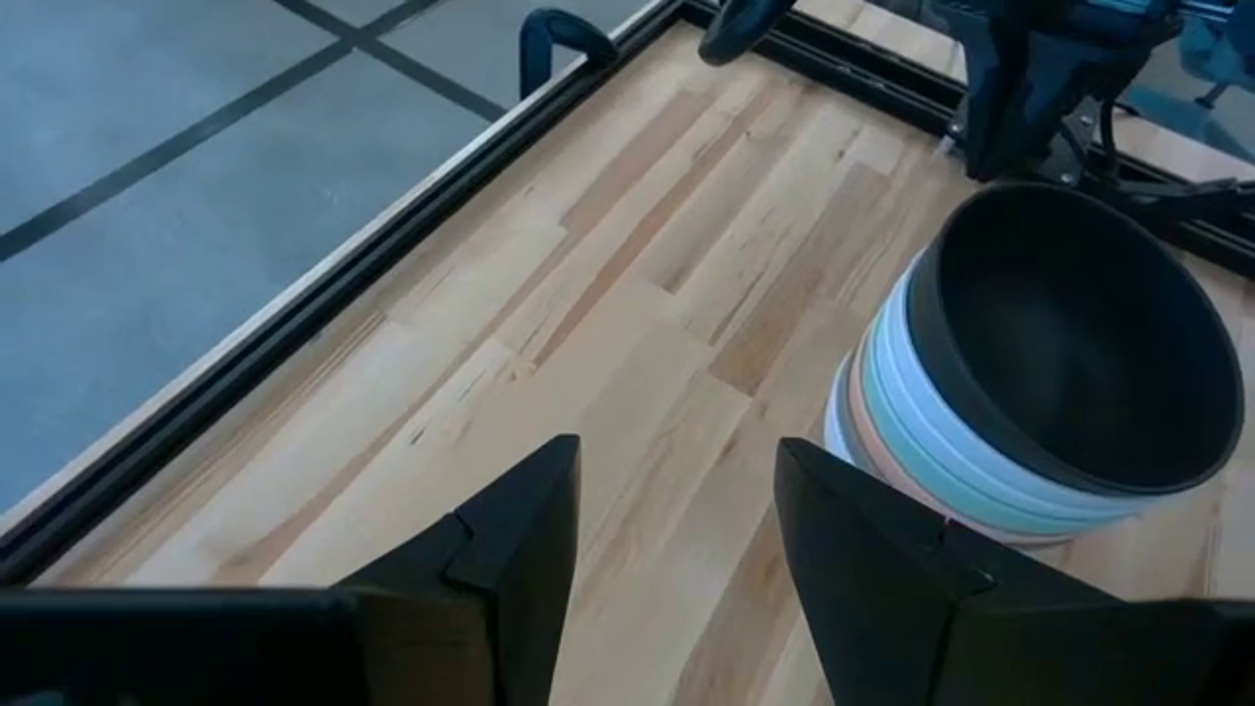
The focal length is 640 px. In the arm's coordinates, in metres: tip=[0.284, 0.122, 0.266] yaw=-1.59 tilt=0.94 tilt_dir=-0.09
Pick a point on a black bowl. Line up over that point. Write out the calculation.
Black bowl: at (1067, 336)
Going straight down, the gripper lands at: (600, 680)
Error right in the image ~ 0.230 m
Error up in the image ~ 0.146 m
Image right, in the arm's axes = (cos(yaw), sin(yaw)) = (cos(-1.59), sin(-1.59)) = (-0.019, -1.000)
Image up, in the arm's axes = (-sin(yaw), cos(yaw)) = (1.000, -0.019)
Move = error right * image right + error up * image up = 0.230 * (-0.019, -1.000) + 0.146 * (1.000, -0.019) = (0.142, -0.233) m
Target = tip + move = (0.284, 0.122) + (0.142, -0.233) = (0.426, -0.111) m
Distance to move = sqrt(0.142**2 + (-0.233)**2) = 0.273 m
Lined up already (within 0.02 m)? 0.273 >= 0.02, so no
